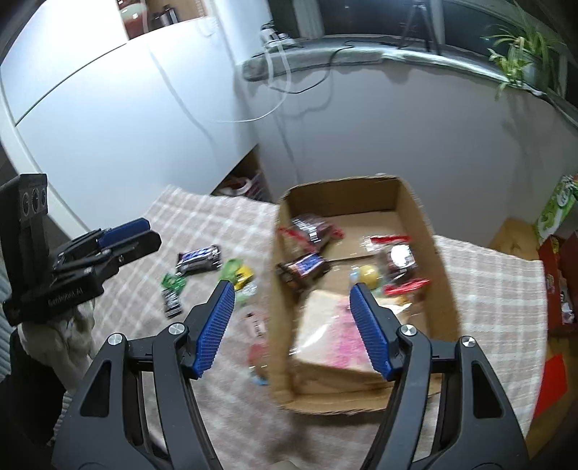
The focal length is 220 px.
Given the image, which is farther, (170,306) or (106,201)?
(106,201)

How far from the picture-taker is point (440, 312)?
175 mm

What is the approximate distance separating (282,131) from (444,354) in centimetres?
75.7

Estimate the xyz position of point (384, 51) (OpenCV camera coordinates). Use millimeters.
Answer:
(225, -421, 368)

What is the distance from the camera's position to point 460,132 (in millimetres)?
419

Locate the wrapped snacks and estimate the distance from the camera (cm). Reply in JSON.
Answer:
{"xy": [197, 260], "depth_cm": 30.7}

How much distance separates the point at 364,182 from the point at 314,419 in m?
0.290

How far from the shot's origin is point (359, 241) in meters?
0.286

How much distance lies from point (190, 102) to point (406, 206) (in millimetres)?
569

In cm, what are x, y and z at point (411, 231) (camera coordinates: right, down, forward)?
(15.4, 0.4, 25.4)

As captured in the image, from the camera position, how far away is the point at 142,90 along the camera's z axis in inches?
13.86

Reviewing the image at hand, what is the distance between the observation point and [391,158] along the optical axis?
599mm

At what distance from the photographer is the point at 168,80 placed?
40.2cm

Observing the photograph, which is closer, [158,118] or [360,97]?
[158,118]

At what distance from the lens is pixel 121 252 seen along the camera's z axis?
0.117 m

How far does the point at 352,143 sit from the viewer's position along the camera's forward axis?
2.057ft

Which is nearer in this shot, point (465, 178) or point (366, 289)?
point (366, 289)

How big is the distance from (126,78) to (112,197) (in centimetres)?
27.3
